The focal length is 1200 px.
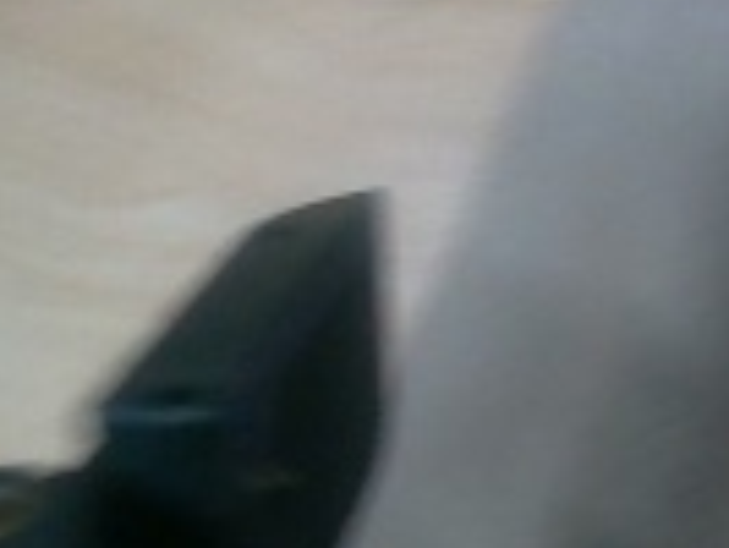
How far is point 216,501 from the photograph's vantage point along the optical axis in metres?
0.071

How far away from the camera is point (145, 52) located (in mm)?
224

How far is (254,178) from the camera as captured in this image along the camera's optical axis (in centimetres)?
20.1

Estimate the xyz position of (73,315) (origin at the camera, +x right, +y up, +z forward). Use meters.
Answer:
(-0.043, -0.006, 0.199)

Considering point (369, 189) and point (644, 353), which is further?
point (369, 189)

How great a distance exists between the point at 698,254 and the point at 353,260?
0.197ft

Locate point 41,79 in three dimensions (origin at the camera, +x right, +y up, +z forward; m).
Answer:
(-0.056, 0.035, 0.229)

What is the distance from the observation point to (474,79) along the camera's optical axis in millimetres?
195

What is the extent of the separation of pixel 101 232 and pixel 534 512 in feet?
0.335

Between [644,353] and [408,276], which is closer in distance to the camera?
[644,353]

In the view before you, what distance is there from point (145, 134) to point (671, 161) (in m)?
0.098

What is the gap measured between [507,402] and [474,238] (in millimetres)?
31

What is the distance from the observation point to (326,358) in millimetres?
86

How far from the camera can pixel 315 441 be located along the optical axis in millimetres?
84

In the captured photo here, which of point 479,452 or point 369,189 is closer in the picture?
point 479,452

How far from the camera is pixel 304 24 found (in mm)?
214

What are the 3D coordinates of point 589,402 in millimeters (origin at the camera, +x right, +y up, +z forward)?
(26, -15, 136)

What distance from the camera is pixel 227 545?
7.2 cm

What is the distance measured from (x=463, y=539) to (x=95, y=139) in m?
0.114

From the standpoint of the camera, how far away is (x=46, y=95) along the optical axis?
227 millimetres

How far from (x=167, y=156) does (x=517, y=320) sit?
8.0 centimetres
